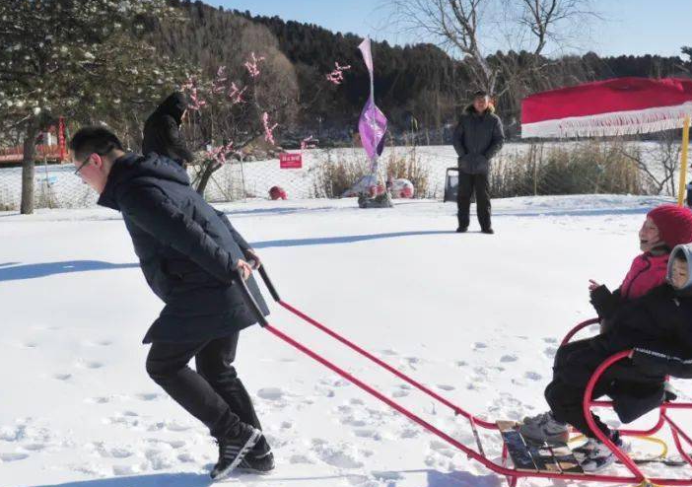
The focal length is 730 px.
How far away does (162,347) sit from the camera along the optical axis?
296 centimetres

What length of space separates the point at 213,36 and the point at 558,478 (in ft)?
72.5

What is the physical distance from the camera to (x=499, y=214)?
12360mm

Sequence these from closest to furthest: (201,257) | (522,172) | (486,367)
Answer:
(201,257) → (486,367) → (522,172)

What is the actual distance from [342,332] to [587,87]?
106 inches

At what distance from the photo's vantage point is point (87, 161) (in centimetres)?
296

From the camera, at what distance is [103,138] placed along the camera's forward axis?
2992mm

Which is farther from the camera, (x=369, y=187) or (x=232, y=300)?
(x=369, y=187)

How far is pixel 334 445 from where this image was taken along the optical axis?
3575mm

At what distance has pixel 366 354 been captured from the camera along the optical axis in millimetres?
3398

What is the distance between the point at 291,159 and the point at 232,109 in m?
2.03

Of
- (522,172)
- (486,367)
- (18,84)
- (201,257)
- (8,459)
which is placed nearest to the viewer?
(201,257)

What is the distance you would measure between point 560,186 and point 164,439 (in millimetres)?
14763

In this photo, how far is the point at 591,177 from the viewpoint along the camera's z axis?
55.5 ft

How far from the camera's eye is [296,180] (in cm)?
2126

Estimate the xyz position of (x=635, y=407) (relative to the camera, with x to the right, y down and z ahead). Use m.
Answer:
(1.18, 0.67, 2.90)

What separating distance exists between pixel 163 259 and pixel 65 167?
25520mm

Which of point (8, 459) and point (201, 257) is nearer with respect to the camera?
point (201, 257)

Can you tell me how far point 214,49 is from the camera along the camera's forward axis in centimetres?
2205

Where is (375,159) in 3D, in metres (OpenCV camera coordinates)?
(0.56, -1.60, 14.03)

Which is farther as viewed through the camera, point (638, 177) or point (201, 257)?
point (638, 177)

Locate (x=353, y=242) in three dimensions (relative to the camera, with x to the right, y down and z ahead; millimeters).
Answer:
(88, -13, 8380)

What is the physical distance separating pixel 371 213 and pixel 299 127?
690 inches
